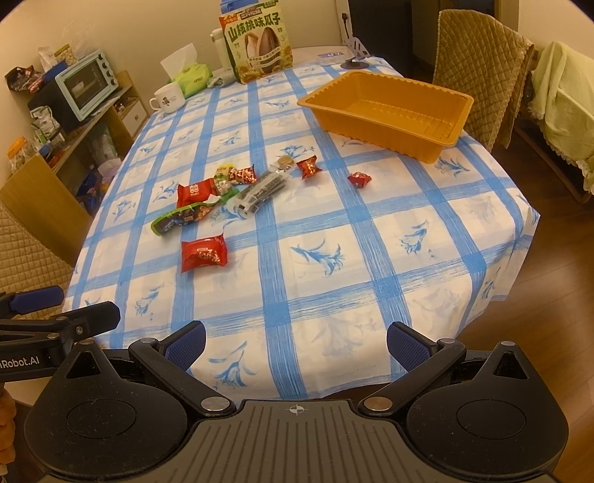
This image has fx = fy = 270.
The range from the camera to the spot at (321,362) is 0.26 m.
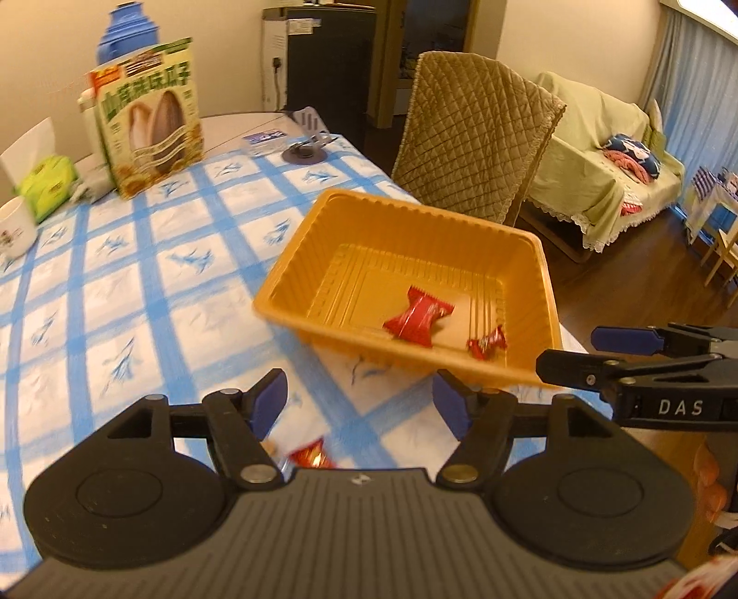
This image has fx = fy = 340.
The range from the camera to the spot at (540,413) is 0.08 m.
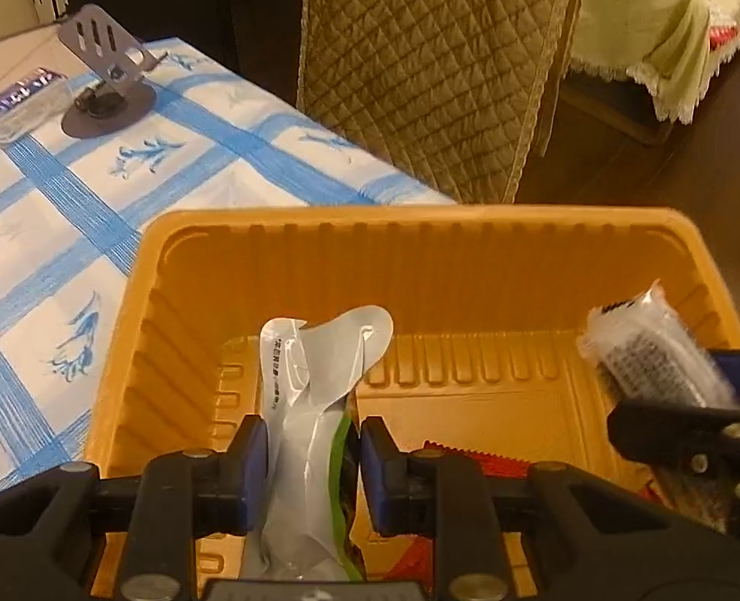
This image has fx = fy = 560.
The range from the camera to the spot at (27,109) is 0.40 m.
